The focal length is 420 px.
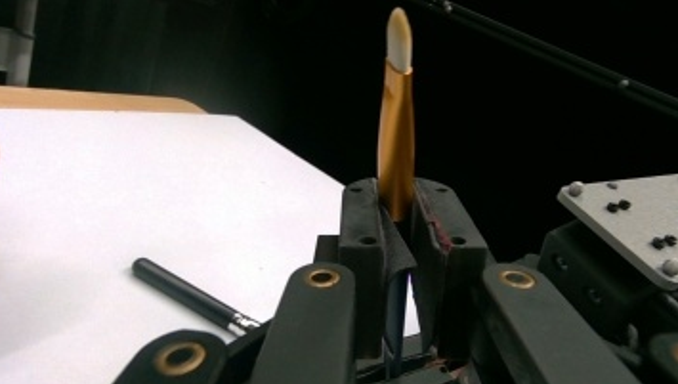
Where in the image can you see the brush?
[394,128]

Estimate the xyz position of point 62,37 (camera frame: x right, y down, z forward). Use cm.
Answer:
(-124.3, -69.6, 190.5)

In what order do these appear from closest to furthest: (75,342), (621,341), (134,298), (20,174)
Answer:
(621,341), (75,342), (134,298), (20,174)

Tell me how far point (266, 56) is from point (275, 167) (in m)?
1.096

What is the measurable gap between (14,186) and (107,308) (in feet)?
0.427

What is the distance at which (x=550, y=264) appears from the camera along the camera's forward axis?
0.588 feet

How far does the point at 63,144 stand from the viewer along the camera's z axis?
0.366 meters

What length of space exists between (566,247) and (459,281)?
0.386 ft

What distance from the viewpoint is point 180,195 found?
373mm

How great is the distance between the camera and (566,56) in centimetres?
98.1

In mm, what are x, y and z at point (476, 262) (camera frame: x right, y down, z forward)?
(25, 13, 75)

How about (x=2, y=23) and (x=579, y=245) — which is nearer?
(x=579, y=245)

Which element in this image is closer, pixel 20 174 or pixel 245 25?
pixel 20 174

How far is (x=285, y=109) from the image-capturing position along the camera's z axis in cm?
146.9

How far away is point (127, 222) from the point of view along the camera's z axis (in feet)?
1.015

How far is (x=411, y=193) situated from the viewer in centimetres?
10.2

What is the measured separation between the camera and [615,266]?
15.9cm

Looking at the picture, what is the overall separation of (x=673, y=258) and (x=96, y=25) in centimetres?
238.6
